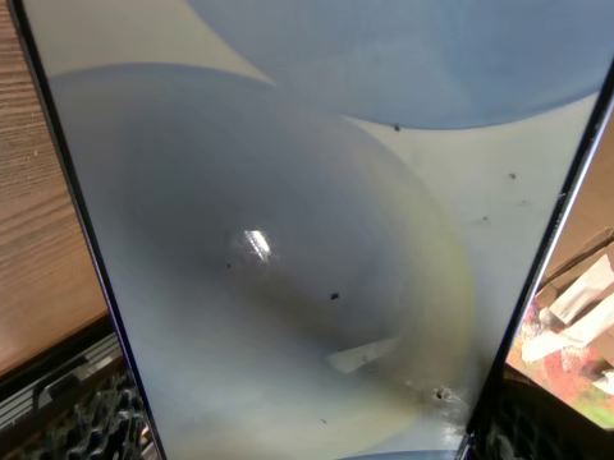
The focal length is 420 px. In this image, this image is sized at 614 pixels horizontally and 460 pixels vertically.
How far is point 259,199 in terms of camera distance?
0.213 ft

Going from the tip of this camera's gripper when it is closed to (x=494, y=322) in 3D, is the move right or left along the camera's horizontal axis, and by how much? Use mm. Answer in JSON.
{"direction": "right", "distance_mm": 32}

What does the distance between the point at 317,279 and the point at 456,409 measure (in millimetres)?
43

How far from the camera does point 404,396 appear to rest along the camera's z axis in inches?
3.33

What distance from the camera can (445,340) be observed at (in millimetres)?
77

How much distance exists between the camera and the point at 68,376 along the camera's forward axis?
1.233ft

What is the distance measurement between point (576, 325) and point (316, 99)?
1068 mm

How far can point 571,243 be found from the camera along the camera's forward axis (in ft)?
2.784

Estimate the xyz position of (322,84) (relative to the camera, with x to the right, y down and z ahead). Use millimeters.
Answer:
(2, -20, 56)

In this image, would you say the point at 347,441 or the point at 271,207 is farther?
the point at 347,441

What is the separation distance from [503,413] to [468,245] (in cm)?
3.8

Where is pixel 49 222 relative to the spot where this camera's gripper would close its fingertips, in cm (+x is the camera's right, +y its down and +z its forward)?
(-15.1, -3.8, 14.9)

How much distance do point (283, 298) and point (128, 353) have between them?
0.109 ft

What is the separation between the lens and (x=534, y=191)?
0.062 metres

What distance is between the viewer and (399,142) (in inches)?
2.35

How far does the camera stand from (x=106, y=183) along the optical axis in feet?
0.210

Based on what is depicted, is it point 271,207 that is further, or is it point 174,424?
point 174,424

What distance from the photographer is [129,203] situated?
6.6 cm

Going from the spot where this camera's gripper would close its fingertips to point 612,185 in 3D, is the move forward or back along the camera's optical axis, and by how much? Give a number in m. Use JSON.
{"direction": "forward", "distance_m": 0.673}

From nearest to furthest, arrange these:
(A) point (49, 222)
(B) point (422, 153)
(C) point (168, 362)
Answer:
(B) point (422, 153)
(C) point (168, 362)
(A) point (49, 222)

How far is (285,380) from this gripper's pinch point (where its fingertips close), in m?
0.014

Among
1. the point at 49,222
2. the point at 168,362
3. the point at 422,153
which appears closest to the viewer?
the point at 422,153

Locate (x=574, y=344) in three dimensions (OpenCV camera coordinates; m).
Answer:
(0.614, 0.262, 0.927)

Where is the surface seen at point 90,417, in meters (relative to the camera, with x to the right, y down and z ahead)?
(-0.037, 0.032, 0.071)

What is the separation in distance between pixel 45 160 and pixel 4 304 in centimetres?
12.4

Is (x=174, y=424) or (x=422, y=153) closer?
(x=422, y=153)

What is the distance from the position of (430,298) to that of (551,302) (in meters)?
1.012
